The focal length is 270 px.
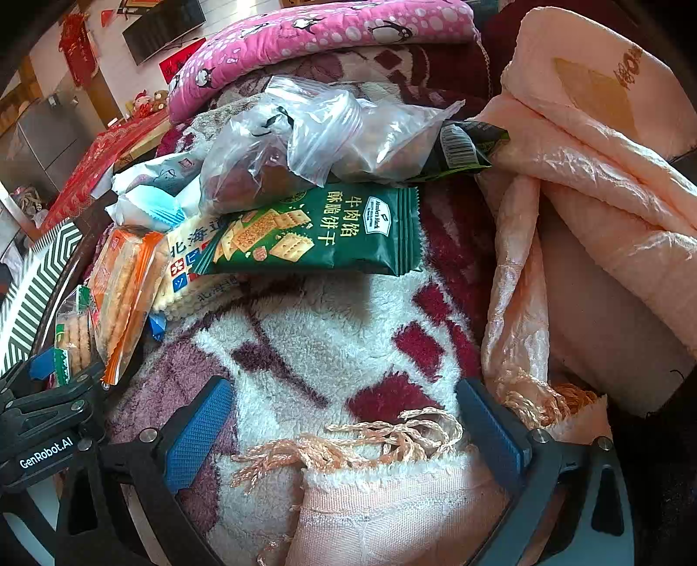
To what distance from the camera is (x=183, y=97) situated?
0.30 metres

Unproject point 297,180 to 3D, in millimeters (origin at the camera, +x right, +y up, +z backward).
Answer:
(-19, 50, -102)

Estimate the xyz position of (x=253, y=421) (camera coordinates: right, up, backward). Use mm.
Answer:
(-37, -49, -96)

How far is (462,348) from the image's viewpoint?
0.369ft

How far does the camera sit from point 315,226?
0.10 meters

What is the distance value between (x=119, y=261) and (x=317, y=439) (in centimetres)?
12.0

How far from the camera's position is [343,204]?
0.11 meters

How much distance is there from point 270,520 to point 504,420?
0.09m

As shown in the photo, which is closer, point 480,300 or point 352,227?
point 352,227

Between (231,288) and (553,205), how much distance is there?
17.4cm

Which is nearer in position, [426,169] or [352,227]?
[352,227]

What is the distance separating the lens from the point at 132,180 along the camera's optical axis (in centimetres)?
12.6

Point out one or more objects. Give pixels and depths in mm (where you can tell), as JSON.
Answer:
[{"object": "orange pack", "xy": [126, 288], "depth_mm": 84}, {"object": "clear bag", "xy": [305, 139]}, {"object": "white cracker pack", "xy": [187, 270], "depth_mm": 114}, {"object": "rug", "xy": [331, 344], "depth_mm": 106}, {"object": "peach blanket", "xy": [588, 174]}, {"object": "green pack", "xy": [314, 235], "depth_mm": 99}]

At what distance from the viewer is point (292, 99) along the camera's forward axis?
0.08 metres

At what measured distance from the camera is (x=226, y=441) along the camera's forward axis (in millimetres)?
91

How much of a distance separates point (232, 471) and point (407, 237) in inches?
4.50

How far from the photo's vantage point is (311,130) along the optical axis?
0.261 feet

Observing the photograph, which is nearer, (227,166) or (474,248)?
(227,166)
